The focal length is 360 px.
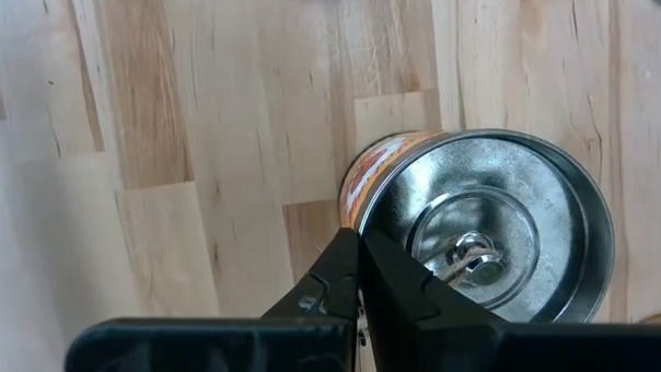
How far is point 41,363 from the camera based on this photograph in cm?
18.4

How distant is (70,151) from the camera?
0.162 m

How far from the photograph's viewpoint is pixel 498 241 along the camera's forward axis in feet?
0.395

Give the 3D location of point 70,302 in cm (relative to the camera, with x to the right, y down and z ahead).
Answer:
(-13.3, 6.0, 17.7)

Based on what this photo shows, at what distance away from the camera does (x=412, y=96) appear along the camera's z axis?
6.30 inches

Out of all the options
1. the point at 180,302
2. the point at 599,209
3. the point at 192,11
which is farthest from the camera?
the point at 180,302

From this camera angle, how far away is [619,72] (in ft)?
0.522

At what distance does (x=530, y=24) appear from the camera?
0.507 feet

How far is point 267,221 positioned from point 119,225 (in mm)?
72

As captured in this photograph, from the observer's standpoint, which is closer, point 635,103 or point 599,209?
point 599,209

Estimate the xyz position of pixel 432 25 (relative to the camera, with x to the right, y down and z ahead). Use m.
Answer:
(0.044, -0.069, 0.154)

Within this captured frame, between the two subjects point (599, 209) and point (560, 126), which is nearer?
point (599, 209)

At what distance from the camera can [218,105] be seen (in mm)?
160

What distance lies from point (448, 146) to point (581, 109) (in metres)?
0.089

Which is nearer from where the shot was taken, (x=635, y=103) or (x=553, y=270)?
(x=553, y=270)

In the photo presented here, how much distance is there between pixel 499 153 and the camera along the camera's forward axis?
11.8 centimetres

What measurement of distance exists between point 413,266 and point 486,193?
55mm

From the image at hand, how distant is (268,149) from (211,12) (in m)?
0.063

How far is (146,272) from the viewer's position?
17.5cm

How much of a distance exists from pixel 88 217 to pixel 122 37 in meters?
0.086

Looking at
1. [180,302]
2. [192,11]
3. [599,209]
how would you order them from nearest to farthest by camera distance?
[599,209] → [192,11] → [180,302]

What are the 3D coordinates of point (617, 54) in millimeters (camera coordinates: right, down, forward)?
(127, -58, 157)

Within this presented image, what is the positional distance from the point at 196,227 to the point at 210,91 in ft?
0.212
